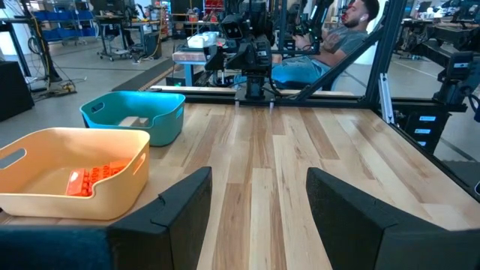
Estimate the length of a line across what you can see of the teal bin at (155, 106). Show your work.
Real size ≈ 20.8 cm
Opposite edges: (82, 114), (182, 121)
Apparent size = √((182 − 82)² + (121 − 114)²) = 100 px
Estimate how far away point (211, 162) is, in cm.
47.8
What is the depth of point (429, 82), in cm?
308.6
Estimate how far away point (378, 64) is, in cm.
68.5
